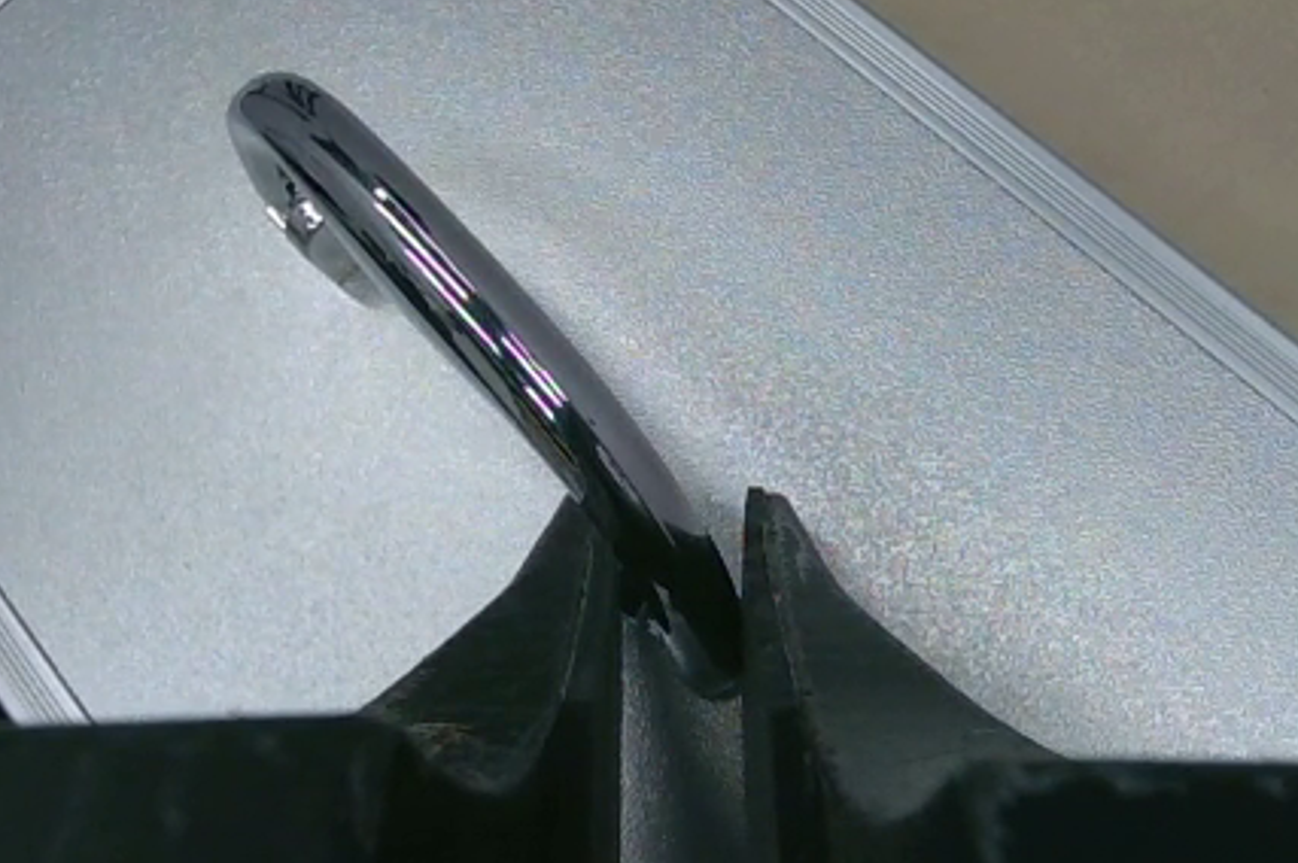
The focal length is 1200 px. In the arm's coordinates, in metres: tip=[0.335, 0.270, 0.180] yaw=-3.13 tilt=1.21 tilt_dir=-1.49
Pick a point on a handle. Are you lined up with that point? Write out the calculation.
Handle: pixel (354, 208)
Going straight down, the gripper lands at: (688, 521)
Gap right in the image ≈ -0.027 m
Gap up in the image ≈ 0.025 m
Image right, in the arm's axes = (cos(yaw), sin(yaw)) = (cos(-3.13), sin(-3.13)) = (-1.000, -0.012)
Image up, in the arm's axes = (-sin(yaw), cos(yaw)) = (0.012, -1.000)
Move = gap right × image right + gap up × image up = -0.027 × (-1.000, -0.012) + 0.025 × (0.012, -1.000) = (0.027, -0.025) m
Target = tip + move = (0.335, 0.270) + (0.027, -0.025) = (0.362, 0.245) m
Distance to move = √(0.027² + (-0.025)²) = 0.037 m
Lined up (within 0.02 m)? 0.037 ≥ 0.02, so no
